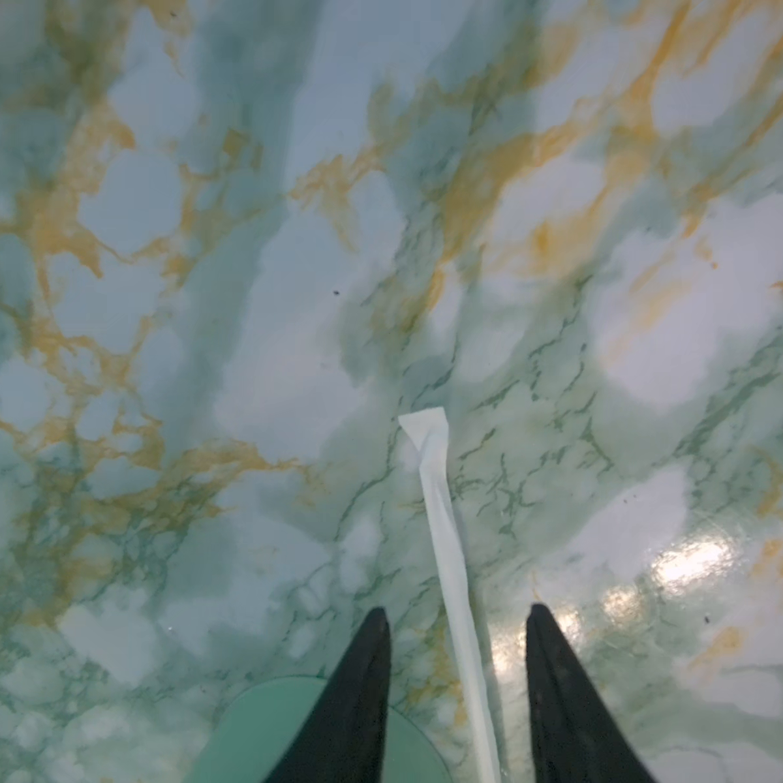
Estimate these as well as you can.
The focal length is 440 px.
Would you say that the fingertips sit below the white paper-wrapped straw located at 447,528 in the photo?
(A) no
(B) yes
(B) yes
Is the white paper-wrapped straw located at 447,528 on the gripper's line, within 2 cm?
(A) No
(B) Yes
(B) Yes
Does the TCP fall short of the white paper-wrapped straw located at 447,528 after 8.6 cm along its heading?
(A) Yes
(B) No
(B) No
